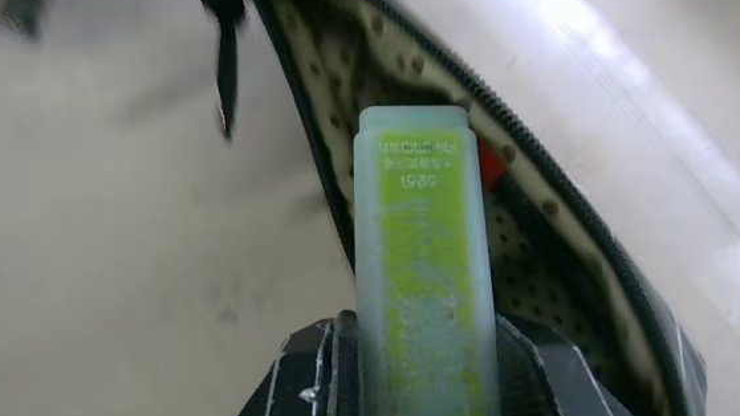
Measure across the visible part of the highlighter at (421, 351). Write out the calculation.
Physical size ≈ 2.3 cm
Endpoints: (359, 355), (494, 348)
Size in pixels = √((494 - 359)² + (355 - 348)²) = 135 px
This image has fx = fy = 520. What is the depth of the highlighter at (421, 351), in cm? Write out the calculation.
Distance = focal length × physical size / size in pixels = 520 × 2.3 / 135 = 8.9 cm
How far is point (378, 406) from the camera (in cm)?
8.5
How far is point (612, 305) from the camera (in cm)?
10.2
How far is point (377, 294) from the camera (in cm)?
9.4
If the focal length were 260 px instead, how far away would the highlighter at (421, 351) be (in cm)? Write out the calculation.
Distance = focal length × physical size / size in pixels = 260 × 2.3 / 135 = 4.4 cm
